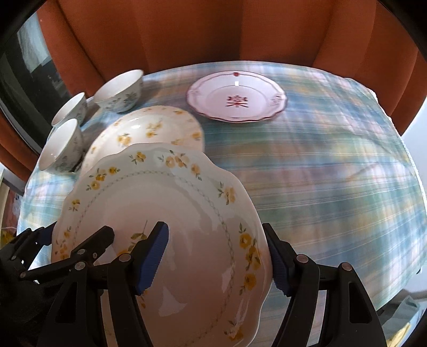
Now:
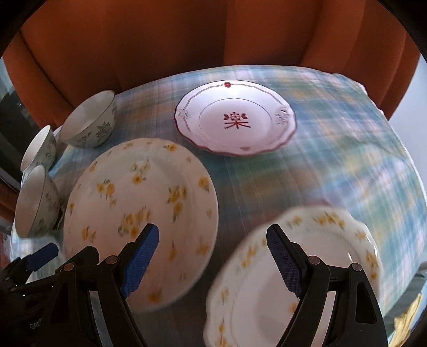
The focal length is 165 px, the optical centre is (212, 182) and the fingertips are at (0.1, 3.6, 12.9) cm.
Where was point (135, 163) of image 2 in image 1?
[150, 123]
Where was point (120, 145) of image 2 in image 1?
[141, 109]
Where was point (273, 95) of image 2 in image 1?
[273, 85]
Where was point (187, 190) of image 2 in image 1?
[184, 140]
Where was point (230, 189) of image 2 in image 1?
[221, 149]
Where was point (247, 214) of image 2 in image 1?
[229, 168]
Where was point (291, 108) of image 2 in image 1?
[285, 95]
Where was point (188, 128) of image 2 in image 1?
[196, 101]
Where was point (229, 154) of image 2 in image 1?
[220, 119]
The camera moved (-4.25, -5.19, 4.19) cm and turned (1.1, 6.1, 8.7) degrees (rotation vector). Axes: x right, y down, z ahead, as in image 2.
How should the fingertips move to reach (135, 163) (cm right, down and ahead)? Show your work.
Match in image 1: (150, 123)
Lens distortion: too large to triangulate
Depth ~ 19.6 cm
Right of the camera ~ -9.9 cm
Down from the camera ~ -2.5 cm
Offset = (right, down, depth) - fingertips = (-9.9, -2.5, 19.6) - (0.1, 3.6, 12.9) = (-10.0, -6.1, 6.7) cm
Would the fingertips close on that exact spot? no
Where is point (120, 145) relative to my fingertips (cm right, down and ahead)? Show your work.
Match in image 1: (141, 109)
Lens distortion: too large to triangulate
Depth ~ 19.7 cm
Right of the camera ~ -12.5 cm
Down from the camera ~ -5.1 cm
Offset = (right, down, depth) - fingertips = (-12.5, -5.1, 19.7) - (0.1, 3.6, 12.9) = (-12.6, -8.7, 6.8) cm
Would the fingertips close on that exact spot? no
